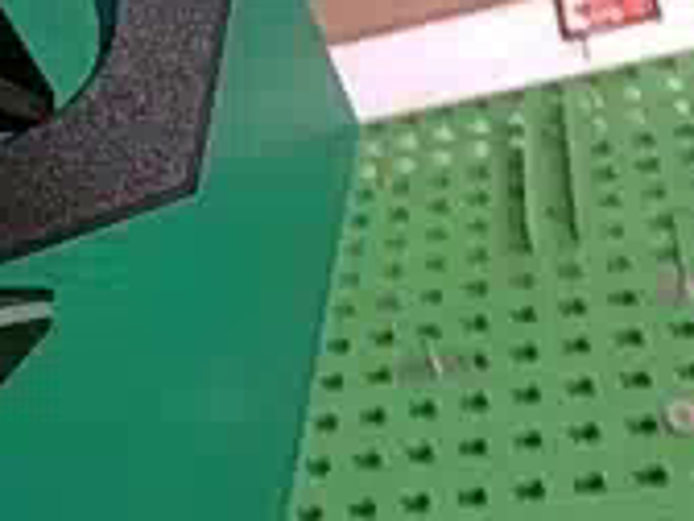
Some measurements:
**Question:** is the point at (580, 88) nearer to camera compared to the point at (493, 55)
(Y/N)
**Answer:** Y

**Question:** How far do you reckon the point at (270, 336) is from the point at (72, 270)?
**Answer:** 29.8 centimetres

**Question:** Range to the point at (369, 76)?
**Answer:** 162.4 centimetres

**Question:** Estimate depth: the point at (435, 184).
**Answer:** 110.4 centimetres

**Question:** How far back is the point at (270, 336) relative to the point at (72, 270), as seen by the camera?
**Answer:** 27.1 centimetres

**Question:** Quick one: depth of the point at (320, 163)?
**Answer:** 107.1 centimetres

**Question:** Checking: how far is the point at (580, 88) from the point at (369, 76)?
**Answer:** 55.9 centimetres

